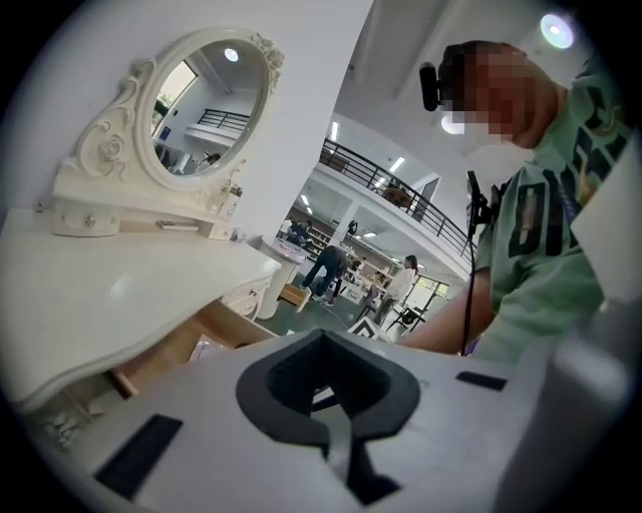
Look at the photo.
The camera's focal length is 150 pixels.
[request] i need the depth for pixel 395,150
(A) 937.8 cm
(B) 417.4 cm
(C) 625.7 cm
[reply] B
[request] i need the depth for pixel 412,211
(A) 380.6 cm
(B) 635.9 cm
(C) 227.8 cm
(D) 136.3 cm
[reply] A
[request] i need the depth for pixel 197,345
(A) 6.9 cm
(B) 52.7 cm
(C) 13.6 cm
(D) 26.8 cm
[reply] D
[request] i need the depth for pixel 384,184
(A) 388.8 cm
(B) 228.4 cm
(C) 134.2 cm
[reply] A
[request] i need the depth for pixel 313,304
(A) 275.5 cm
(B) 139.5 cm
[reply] A
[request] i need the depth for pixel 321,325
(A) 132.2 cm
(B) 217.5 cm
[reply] B
